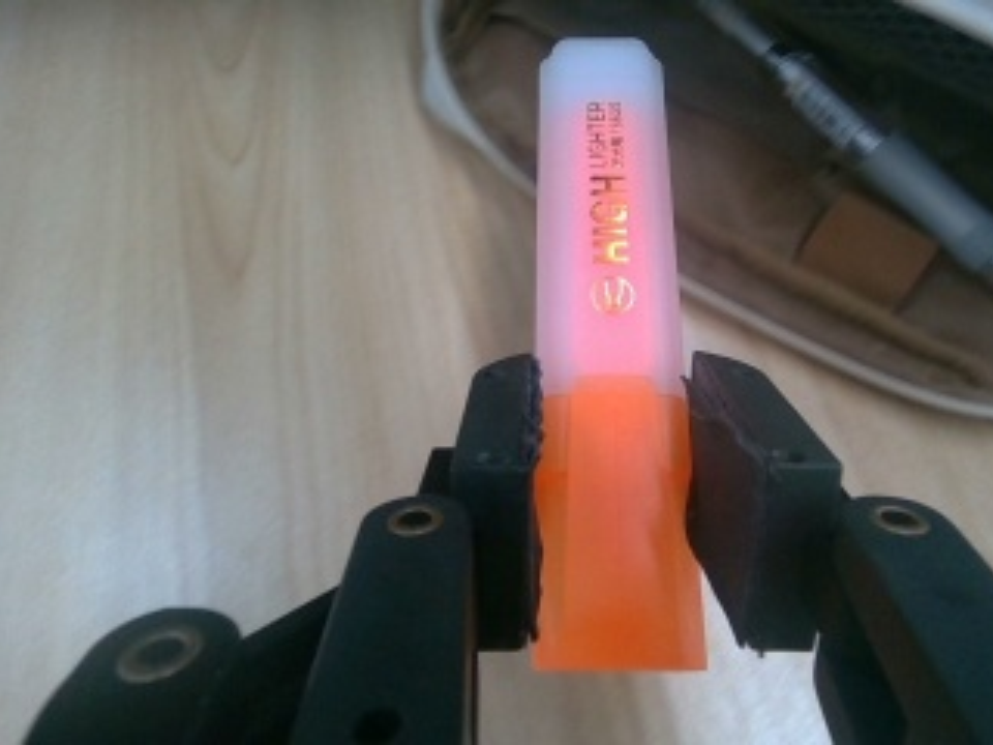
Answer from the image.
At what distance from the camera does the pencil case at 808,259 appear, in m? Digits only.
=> 0.159
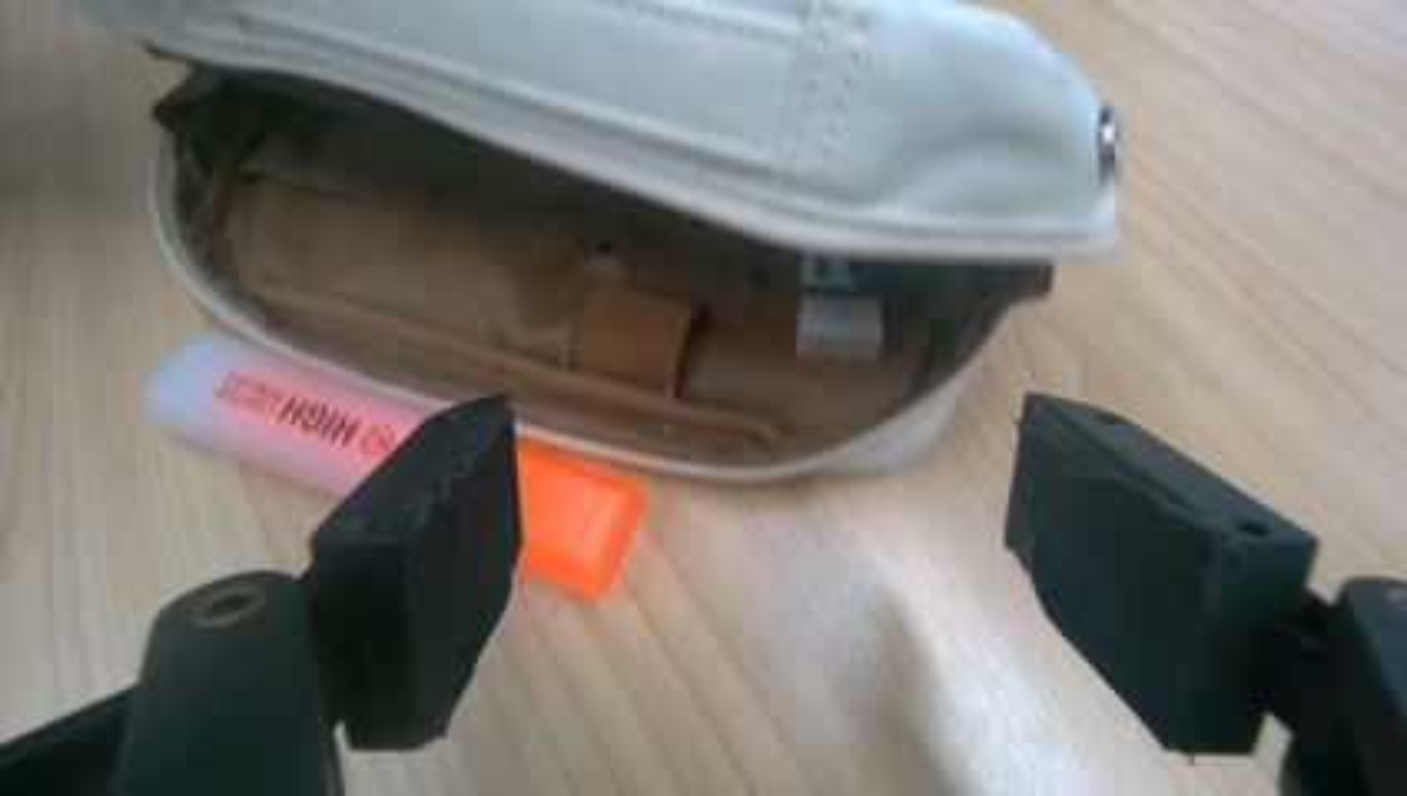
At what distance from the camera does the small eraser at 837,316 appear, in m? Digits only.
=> 0.152
